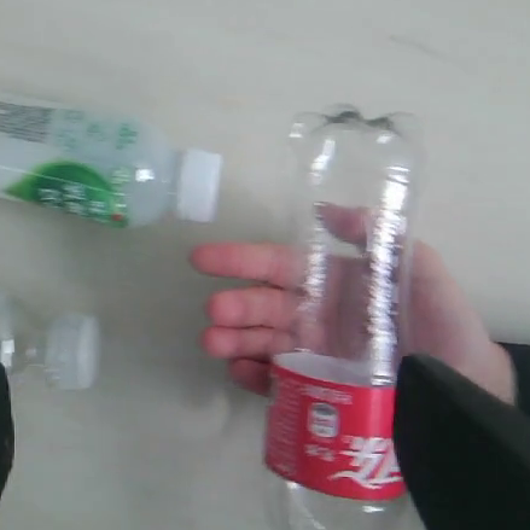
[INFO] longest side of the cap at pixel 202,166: 0.037m
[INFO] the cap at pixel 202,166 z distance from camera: 0.316m
